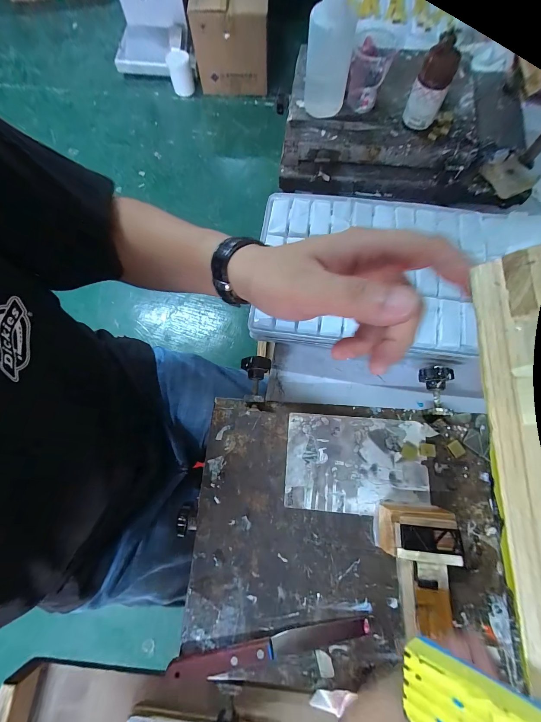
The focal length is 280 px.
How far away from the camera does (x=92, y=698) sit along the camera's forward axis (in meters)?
0.295

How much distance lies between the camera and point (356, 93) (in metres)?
0.449

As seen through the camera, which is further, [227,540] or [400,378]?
[400,378]

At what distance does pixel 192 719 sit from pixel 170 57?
6.291 feet

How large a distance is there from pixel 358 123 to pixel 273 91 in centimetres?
110.3

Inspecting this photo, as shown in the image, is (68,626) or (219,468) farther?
(68,626)

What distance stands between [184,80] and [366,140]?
55.35 inches

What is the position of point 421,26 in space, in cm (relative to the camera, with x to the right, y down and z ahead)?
(32.1, -70.8, 58.4)

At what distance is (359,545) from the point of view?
276 millimetres

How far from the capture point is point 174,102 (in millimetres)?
1341

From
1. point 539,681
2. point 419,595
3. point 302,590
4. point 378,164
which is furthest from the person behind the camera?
point 378,164

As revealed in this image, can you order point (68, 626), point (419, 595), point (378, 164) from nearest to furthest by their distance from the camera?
point (419, 595) → point (68, 626) → point (378, 164)

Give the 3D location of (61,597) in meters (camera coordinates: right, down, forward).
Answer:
(-0.263, 0.296, 0.346)

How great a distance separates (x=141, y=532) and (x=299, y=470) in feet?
0.822

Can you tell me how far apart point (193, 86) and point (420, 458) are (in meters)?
1.912

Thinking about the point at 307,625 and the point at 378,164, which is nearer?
the point at 307,625

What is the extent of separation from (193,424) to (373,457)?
262 mm

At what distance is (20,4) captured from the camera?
141.4 cm

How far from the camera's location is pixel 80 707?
0.964 feet

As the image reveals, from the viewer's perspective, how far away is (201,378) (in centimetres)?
44.0

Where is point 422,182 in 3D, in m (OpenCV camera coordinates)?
(0.250, -0.294, 0.455)

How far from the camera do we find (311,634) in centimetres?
25.5

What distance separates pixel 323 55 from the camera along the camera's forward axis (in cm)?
42.6
